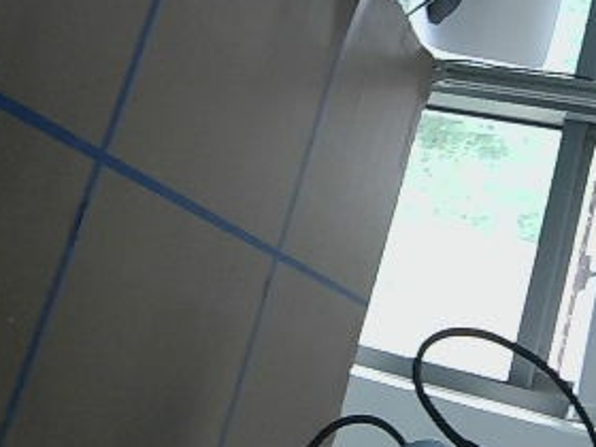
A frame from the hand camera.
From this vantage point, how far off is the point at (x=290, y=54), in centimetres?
106.2 cm or so.
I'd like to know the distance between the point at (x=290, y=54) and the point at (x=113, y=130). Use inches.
Roughly 12.5 in in a straight line.
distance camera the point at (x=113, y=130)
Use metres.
The camera is 0.799 m from the point at (x=113, y=130).
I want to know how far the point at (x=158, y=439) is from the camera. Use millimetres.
I'd say 983 mm.
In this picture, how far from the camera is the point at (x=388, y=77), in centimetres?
About 136.0 cm.
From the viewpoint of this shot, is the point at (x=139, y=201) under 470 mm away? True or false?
False.
